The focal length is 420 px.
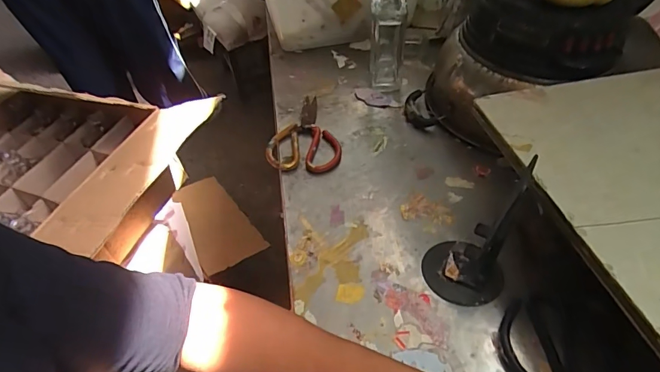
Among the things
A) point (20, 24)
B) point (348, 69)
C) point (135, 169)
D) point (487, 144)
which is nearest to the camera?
point (135, 169)

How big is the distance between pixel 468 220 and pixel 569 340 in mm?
178

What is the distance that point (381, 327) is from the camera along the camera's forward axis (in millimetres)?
448

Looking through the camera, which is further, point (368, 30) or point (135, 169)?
point (368, 30)

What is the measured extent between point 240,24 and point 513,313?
57.36 inches

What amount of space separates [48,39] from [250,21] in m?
0.669

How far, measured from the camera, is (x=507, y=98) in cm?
52.5

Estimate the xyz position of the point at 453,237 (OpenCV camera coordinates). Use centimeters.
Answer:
(15.8, 6.6, 53.4)

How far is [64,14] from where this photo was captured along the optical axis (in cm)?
115.8

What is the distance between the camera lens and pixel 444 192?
0.604 metres

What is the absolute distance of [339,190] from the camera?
1.999 ft

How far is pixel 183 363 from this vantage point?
0.352 meters

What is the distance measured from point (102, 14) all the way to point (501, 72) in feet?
3.639

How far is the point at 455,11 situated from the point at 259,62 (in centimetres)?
100.0

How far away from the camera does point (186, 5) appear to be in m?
1.850

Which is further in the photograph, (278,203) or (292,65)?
(278,203)

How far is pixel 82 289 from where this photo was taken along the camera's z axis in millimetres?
291

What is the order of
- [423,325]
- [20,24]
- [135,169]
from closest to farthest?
1. [423,325]
2. [135,169]
3. [20,24]

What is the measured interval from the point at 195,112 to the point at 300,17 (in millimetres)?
309

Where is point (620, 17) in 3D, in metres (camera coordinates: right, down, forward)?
(0.404, -0.234, 0.583)

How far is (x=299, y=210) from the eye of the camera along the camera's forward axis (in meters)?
0.576

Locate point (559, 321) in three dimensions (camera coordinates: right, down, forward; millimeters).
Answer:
(241, 143, 440)
